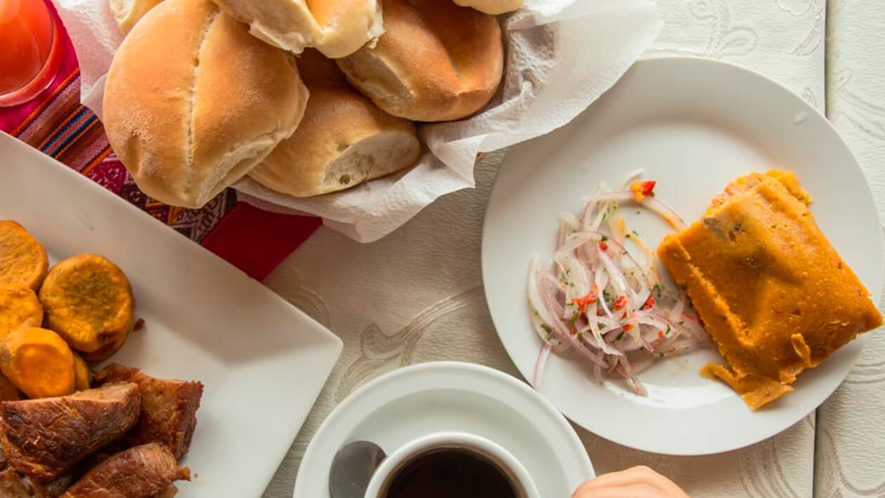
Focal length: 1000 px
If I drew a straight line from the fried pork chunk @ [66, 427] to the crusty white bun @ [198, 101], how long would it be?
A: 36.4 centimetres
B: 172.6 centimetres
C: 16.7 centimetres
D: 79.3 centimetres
C
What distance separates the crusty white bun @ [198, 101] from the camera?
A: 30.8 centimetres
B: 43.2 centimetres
B
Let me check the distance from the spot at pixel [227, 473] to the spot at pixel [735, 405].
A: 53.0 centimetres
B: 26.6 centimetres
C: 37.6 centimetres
B
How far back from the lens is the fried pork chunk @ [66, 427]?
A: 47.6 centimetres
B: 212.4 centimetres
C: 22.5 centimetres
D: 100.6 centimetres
A
